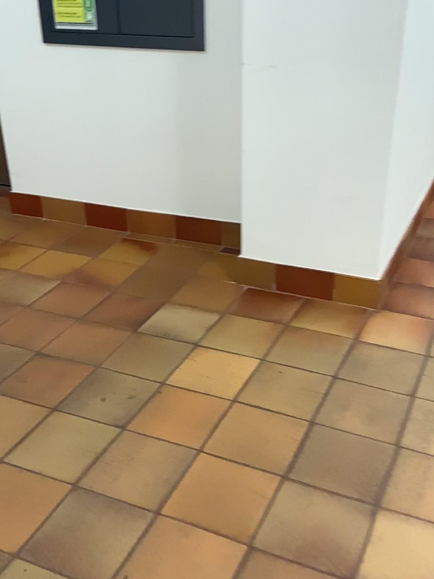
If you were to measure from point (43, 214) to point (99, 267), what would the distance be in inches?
27.7

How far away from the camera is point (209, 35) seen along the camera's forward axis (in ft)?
9.39

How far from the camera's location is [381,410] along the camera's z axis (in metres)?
2.14

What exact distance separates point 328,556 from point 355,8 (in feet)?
5.41

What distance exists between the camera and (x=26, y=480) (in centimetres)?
188

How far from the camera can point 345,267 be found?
2.68 metres

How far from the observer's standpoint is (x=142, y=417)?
2.12 metres

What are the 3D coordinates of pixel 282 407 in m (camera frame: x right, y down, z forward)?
(0.20, 0.36, 2.16)

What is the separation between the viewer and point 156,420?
2.10 metres

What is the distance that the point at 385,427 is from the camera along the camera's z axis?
81.6 inches

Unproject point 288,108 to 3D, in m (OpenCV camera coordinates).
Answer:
(0.26, -0.64, 2.50)

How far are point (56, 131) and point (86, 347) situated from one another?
1.35 meters

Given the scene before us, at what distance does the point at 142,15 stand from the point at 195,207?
33.8 inches

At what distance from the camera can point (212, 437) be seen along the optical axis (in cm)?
203

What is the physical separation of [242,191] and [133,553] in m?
1.50

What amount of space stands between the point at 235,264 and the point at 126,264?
0.48 meters

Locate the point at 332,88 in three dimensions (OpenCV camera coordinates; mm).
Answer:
(391, -683, 2405)

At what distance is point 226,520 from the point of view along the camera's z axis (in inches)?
69.1
